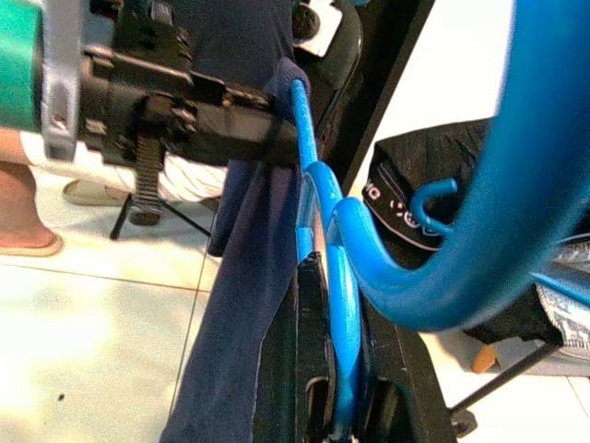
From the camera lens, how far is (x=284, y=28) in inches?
21.86

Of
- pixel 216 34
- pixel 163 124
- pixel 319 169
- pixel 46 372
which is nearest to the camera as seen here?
pixel 319 169

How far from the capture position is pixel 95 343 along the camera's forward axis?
0.82 m

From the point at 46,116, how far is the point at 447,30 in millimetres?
875

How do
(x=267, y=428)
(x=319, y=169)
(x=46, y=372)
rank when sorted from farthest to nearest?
(x=46, y=372) > (x=319, y=169) > (x=267, y=428)

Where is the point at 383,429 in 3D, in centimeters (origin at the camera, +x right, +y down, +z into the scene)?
(1.5, 3.7, 6.4)

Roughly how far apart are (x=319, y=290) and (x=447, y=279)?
0.111 feet

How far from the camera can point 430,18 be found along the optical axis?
79.5cm

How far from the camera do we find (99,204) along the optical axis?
1022mm

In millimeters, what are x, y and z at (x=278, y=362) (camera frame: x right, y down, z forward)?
(-3, 26, 66)

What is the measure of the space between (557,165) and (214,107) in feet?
0.47

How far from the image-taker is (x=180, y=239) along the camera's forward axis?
1.02m

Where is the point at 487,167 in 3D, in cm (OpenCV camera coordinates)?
(2.6, -0.7, 5.0)

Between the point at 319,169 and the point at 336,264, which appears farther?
the point at 319,169

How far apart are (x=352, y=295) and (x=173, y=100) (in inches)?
4.67

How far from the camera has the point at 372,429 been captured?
6.5cm

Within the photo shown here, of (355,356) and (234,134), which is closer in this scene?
(355,356)

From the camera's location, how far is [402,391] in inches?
2.43

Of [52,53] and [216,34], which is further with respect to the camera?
[216,34]

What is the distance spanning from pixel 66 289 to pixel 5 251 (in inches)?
6.72

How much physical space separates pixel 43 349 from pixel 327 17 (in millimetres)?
899

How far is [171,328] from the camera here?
0.87 metres

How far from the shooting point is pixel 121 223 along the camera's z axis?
0.99 meters
